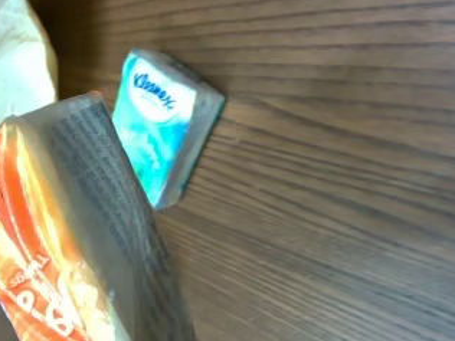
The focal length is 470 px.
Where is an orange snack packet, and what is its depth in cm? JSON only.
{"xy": [46, 216], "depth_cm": 8.3}
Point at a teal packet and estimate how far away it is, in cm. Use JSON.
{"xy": [169, 105], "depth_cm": 23.3}
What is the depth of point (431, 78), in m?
0.175
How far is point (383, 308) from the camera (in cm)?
21.1
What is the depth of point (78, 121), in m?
0.095
